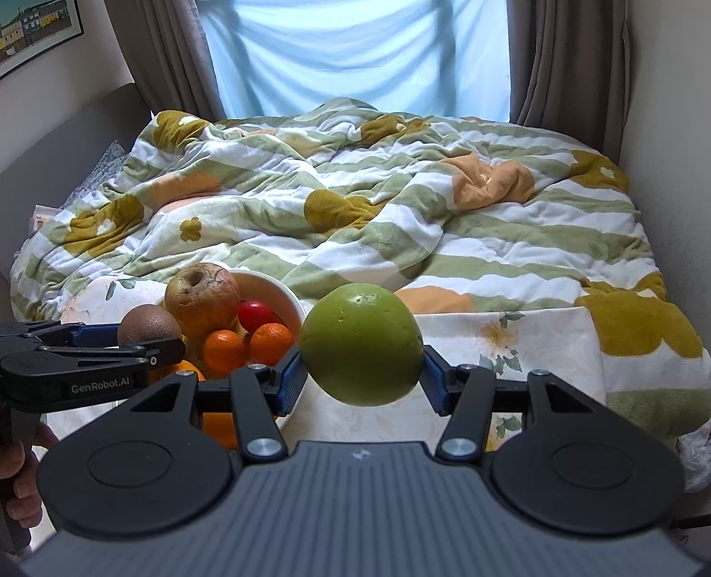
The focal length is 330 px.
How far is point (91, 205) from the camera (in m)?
0.833
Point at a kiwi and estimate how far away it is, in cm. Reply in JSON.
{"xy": [146, 321], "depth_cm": 19.8}
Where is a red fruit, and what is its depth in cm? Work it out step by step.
Position in the image: (253, 313)
Opposite edges: (239, 321), (269, 307)
Size in the image = √((269 - 239)² + (321 - 307)²) = 33 px
Real size ≈ 2.9 cm
Distance = focal length · real size / size in the image = 330 · 2.9 / 33 = 29.0 cm
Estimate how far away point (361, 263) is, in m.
0.512
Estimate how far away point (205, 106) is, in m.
1.268
